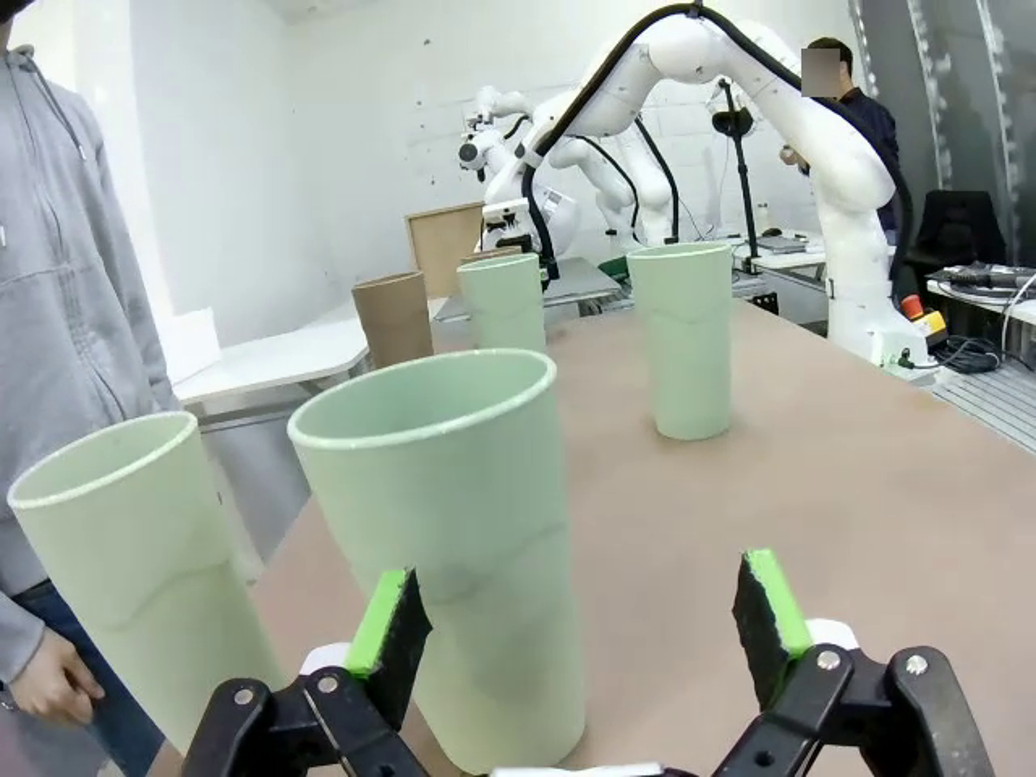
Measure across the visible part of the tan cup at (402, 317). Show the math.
True span ≈ 7.8 cm
Edges: (363, 327), (428, 311)
Span in the image = √((428 - 363)² + (327 - 311)²) = 67 px
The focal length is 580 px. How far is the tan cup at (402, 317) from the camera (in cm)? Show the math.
Distance = focal length · true span / span in the image = 580 · 7.8 / 67 = 67.5 cm
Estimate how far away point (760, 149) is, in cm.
332.0
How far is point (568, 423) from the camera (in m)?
0.586
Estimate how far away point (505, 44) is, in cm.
308.1
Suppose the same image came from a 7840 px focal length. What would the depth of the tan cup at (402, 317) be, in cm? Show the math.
Distance = focal length · true span / span in the image = 7840 · 7.8 / 67 = 912.7 cm
